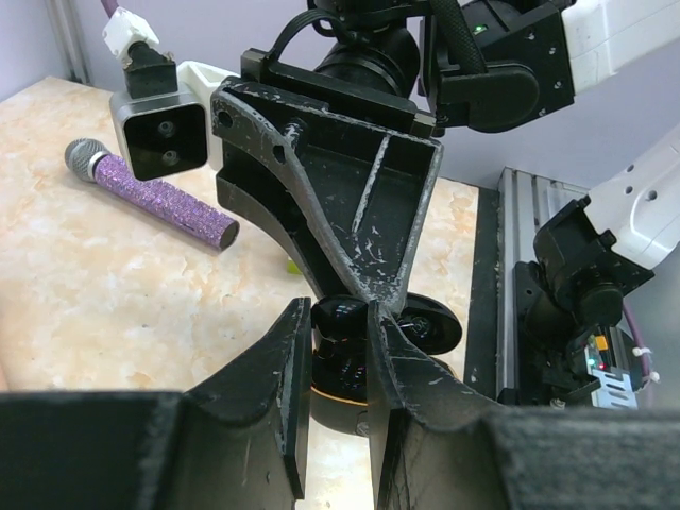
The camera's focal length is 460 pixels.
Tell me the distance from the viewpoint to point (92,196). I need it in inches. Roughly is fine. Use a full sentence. The estimated depth of point (92,196) from the camera is 22 in.
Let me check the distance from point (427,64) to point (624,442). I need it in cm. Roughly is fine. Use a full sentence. Going straight from point (427,64) to point (624,442) covers 26 cm.
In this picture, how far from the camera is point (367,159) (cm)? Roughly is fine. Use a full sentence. From the lens, point (367,159) is about 20 cm away.
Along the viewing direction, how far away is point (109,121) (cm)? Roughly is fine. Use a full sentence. Point (109,121) sits 67 cm from the camera.
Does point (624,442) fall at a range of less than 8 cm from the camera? yes
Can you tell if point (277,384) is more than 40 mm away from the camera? yes
